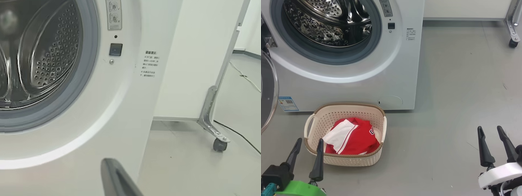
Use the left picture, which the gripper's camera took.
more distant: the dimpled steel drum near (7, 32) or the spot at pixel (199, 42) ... The spot at pixel (199, 42).
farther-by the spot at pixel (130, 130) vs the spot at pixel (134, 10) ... 80mm.
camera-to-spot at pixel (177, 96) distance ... 1391mm.
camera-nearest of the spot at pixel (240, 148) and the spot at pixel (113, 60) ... The spot at pixel (113, 60).
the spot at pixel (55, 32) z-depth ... 516mm.
